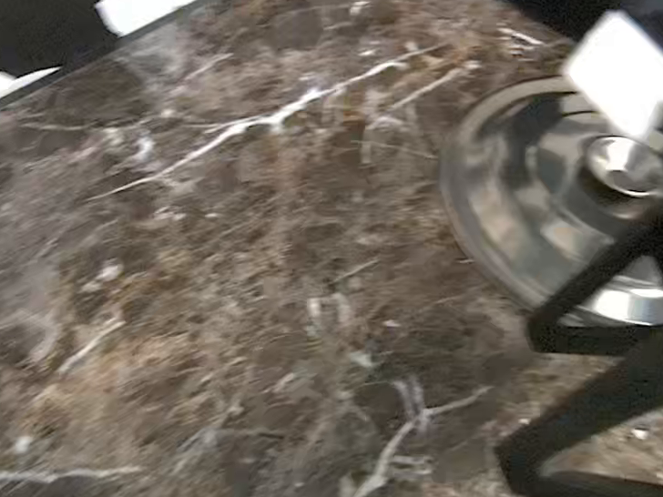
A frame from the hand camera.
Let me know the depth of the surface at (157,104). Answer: 49.3 cm
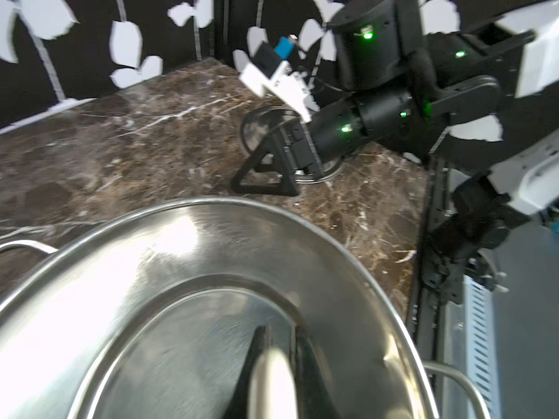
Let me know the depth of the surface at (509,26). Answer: 19.7 cm
